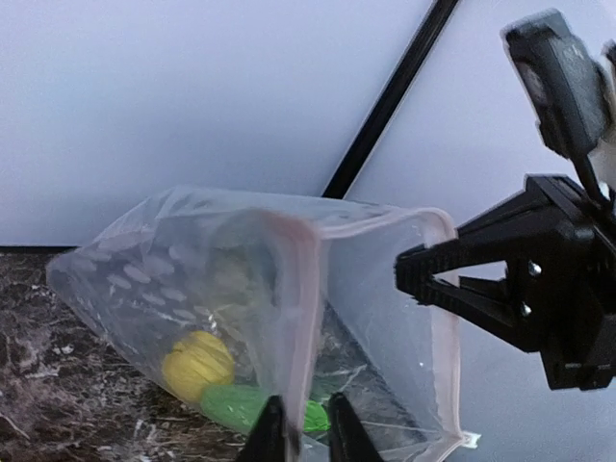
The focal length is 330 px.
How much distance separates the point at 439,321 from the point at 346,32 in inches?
18.95

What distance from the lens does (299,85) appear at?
496 millimetres

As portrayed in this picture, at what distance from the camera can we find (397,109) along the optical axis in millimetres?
598

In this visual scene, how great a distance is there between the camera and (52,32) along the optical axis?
0.847 ft

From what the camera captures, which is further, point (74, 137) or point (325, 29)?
point (325, 29)

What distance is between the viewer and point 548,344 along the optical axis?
0.369 ft

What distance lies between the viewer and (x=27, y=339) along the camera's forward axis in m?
0.294

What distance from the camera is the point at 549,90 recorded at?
85 mm

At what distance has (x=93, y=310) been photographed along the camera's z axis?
1.223 ft

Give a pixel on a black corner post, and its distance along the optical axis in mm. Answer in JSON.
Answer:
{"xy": [385, 100], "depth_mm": 586}

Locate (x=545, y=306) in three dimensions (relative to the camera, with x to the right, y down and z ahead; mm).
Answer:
(104, 32, 111)

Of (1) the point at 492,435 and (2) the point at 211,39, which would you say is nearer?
(2) the point at 211,39

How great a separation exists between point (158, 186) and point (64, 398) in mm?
338

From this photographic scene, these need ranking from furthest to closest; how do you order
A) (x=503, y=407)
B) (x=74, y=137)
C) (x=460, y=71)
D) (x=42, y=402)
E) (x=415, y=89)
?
(x=415, y=89) → (x=460, y=71) → (x=503, y=407) → (x=74, y=137) → (x=42, y=402)

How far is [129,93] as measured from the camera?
36.8 cm

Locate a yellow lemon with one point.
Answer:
(196,365)

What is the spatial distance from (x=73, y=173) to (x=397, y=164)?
551mm

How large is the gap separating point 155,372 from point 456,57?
2.261 ft

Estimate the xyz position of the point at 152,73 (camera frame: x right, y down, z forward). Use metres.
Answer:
(-0.192, -0.206, 0.367)
